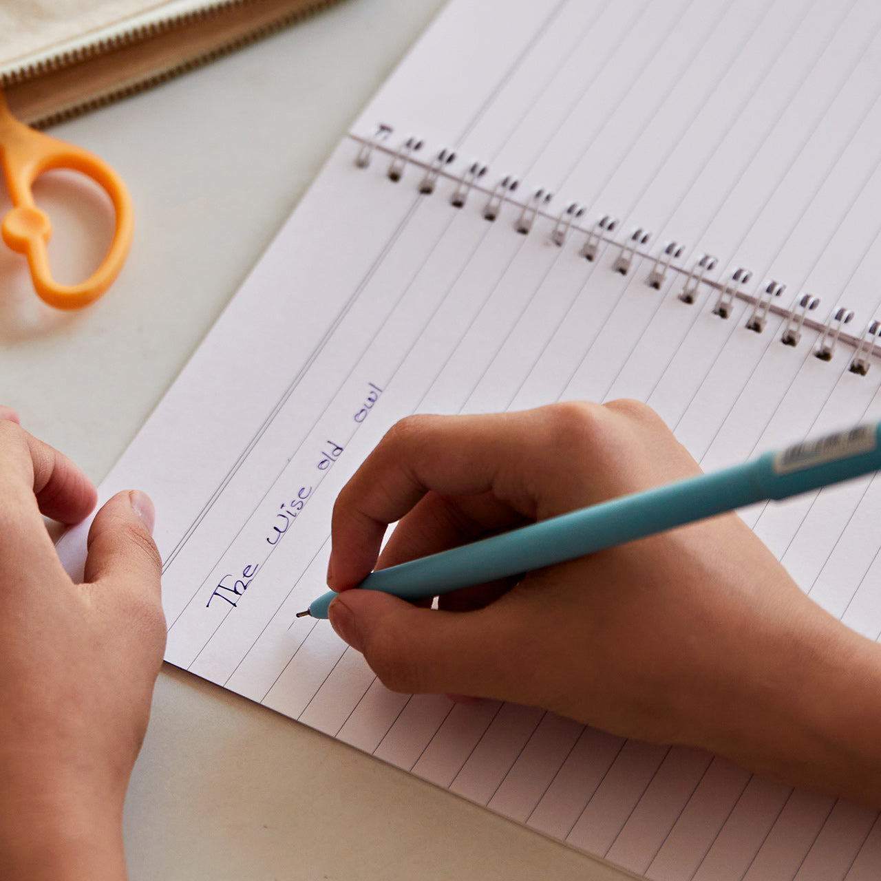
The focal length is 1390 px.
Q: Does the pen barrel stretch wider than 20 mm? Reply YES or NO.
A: NO.
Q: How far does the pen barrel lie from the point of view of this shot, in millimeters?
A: About 303 mm.
